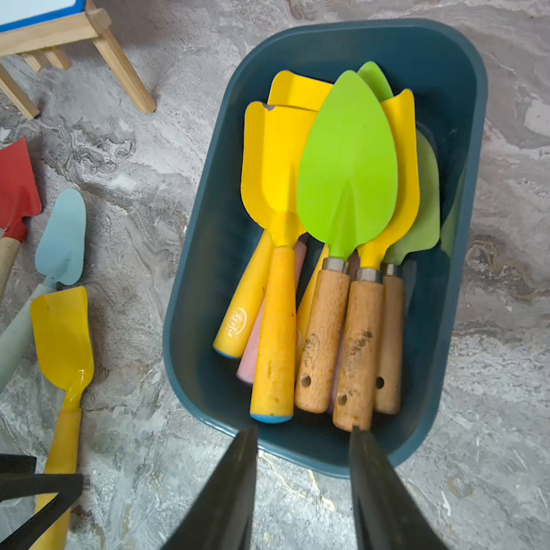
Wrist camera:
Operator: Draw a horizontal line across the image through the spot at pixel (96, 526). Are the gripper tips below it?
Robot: no
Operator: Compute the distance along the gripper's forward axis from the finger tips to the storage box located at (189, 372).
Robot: 3.4 inches
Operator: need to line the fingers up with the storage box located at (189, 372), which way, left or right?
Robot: left
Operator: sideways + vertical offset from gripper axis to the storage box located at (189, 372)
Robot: left by 3.0 inches, down by 2.1 inches
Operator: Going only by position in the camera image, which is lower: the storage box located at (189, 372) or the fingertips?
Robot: the fingertips
